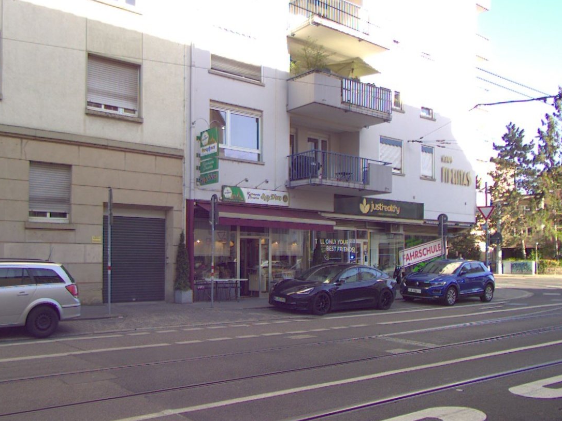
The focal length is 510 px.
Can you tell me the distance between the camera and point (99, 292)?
14.4 meters

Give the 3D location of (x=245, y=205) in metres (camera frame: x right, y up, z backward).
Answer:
(-1.28, 0.16, -18.00)

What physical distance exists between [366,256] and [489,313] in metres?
11.4

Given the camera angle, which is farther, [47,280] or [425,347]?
[47,280]

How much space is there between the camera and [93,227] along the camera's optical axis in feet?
47.0

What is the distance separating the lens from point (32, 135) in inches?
522

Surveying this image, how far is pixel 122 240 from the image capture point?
15287 mm

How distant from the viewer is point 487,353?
8108 millimetres

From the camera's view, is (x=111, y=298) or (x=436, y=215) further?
(x=436, y=215)

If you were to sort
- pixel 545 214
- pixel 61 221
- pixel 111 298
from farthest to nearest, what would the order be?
pixel 545 214
pixel 111 298
pixel 61 221

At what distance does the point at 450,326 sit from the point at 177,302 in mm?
7589

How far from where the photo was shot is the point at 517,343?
918 cm

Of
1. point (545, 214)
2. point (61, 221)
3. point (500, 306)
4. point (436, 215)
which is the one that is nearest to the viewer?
point (61, 221)

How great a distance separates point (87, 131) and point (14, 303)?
6523 millimetres

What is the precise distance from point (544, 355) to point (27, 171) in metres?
12.4

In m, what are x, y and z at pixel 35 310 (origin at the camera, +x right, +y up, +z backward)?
(-4.88, -1.91, -9.49)

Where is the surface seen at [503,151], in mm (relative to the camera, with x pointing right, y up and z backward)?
(24889, 6276, -63027)

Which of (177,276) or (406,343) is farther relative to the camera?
(177,276)

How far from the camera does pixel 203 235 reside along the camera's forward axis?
17857mm

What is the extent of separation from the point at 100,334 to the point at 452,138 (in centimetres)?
2217

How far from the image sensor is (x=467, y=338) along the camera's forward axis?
9706 millimetres

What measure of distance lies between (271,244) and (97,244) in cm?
756

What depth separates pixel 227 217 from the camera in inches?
653
